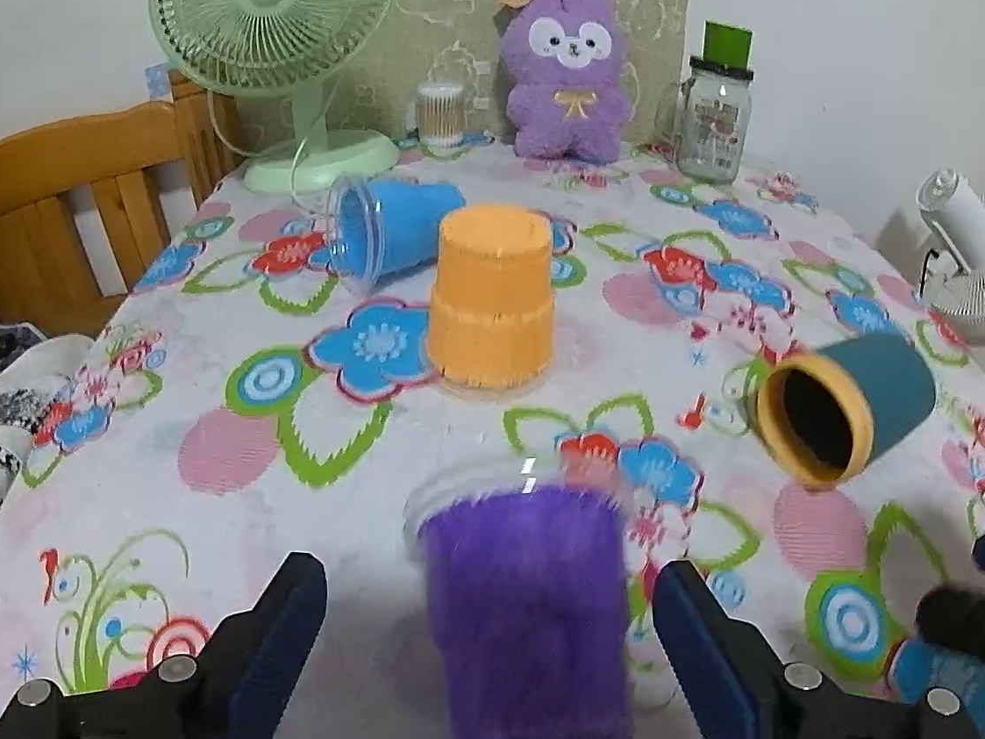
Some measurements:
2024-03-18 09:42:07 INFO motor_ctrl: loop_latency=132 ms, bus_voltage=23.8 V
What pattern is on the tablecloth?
It has colourful flowers, leaves and circles on a white background.

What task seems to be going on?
The gripper seems to be picking up or placing cups on a table.

Please tell me the depth of the blue cup at [392, 227] as seen from the camera. [m] Round it. Reply in plain English.
Approximately 0.31 m.

How long would the orange cup at [490, 306] be if I held it up to a ruler (m)? Round it. Reply in plain English.
0.09 m or so.

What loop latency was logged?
132 ms

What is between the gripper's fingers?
A purple cup

Check whether the width of the orange cup at [490, 306] is under 0.03 m.
No

